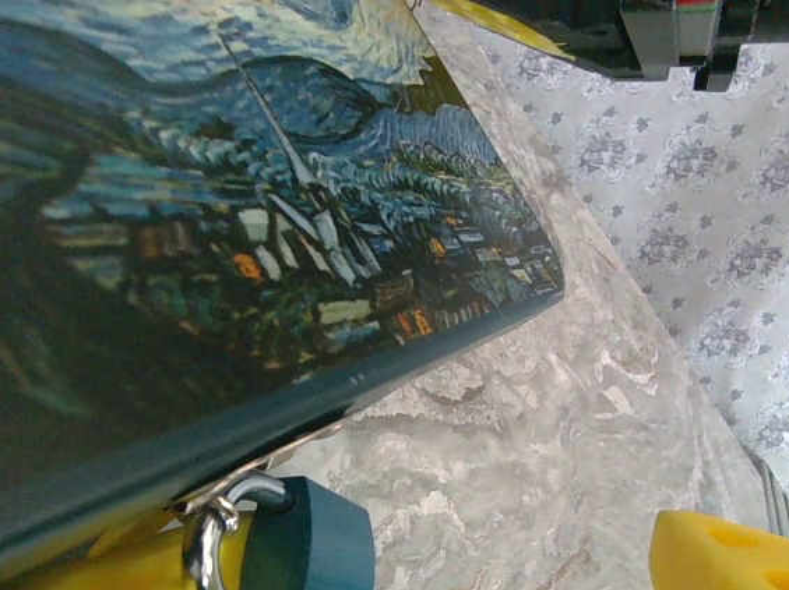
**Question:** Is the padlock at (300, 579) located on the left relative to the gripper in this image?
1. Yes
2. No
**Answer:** 1. Yes

